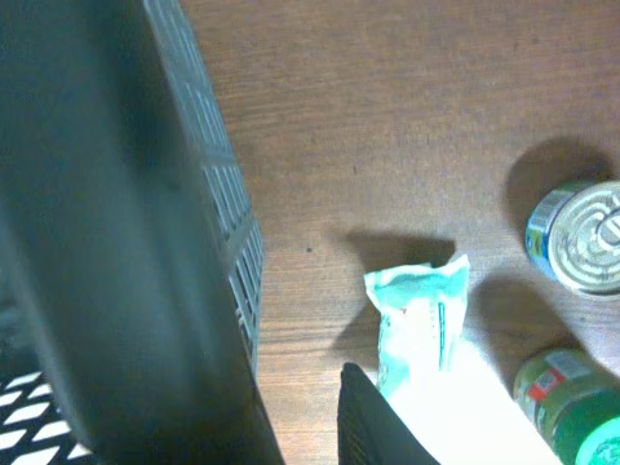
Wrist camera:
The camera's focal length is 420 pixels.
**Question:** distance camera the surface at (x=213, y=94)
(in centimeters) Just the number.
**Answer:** 29.3

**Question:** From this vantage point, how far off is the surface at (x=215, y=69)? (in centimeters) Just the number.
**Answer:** 29.4

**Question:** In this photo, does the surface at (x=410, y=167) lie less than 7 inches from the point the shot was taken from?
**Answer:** No.

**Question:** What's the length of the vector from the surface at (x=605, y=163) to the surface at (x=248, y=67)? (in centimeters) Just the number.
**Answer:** 25.7

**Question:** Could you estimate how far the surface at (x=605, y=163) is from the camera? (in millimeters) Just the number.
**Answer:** 303

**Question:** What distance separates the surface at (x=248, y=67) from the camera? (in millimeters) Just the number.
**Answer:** 294

